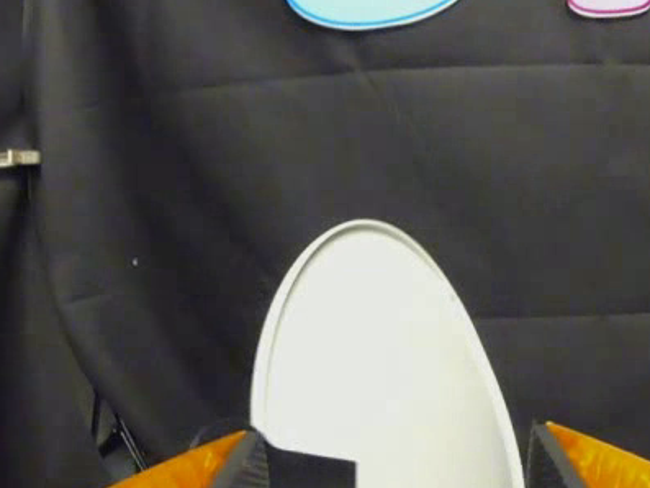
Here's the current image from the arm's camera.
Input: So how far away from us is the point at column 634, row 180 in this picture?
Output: approximately 63.5 cm
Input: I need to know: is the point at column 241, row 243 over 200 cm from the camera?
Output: nope
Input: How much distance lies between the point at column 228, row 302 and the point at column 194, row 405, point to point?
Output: approximately 31.4 cm
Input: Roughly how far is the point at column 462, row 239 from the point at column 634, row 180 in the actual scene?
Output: approximately 26.3 cm
